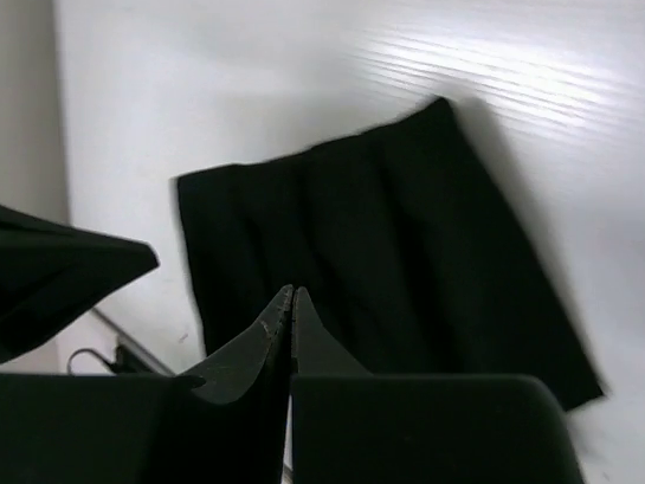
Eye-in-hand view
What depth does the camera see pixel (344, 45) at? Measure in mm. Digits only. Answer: 328
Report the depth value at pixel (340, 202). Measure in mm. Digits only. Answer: 290
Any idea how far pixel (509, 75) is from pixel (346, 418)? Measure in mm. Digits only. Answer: 280
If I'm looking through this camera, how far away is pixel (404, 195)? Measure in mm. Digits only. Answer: 276
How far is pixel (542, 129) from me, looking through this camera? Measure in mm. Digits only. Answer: 265
